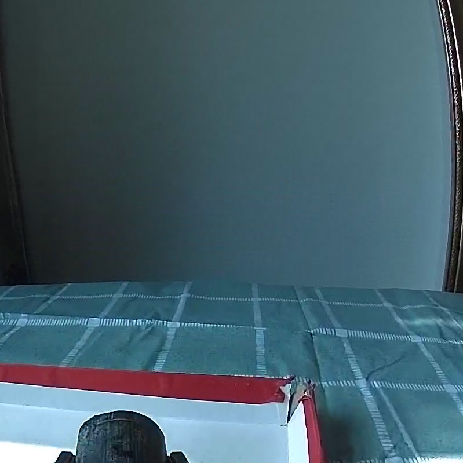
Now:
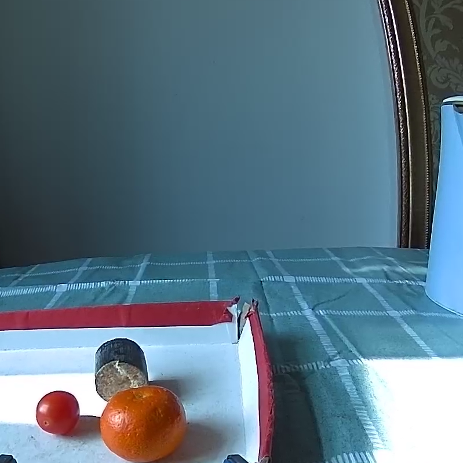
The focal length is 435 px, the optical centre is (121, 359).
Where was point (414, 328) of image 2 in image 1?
out of view
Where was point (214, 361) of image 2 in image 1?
[261, 452]
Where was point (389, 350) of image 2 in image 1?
[445, 443]
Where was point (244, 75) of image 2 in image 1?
[297, 85]
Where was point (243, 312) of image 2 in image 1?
[296, 392]
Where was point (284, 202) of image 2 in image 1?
[330, 223]
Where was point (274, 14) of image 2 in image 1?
[330, 23]
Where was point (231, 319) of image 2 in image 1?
[283, 399]
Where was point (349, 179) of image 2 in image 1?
[399, 205]
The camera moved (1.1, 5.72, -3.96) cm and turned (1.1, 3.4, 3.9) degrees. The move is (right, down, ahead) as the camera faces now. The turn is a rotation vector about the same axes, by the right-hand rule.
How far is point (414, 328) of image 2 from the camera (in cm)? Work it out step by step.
Same point in image 1: out of view, so can't triangulate
Depth by eye ≈ 32.9 cm
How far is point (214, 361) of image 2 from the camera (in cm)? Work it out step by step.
Same point in image 1: (261, 452)
Lens distortion: too large to triangulate
Depth by eye ≈ 31.3 cm
